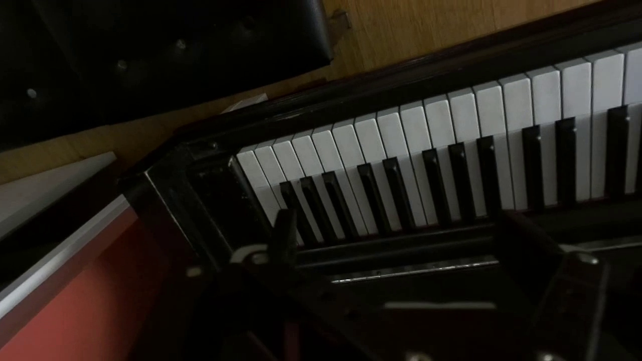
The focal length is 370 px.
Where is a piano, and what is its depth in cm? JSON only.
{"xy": [487, 128], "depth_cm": 35.4}
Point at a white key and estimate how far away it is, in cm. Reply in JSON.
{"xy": [366, 128], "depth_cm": 37.4}
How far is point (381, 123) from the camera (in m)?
0.368
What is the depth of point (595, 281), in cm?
10.1
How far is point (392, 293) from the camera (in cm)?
41.3
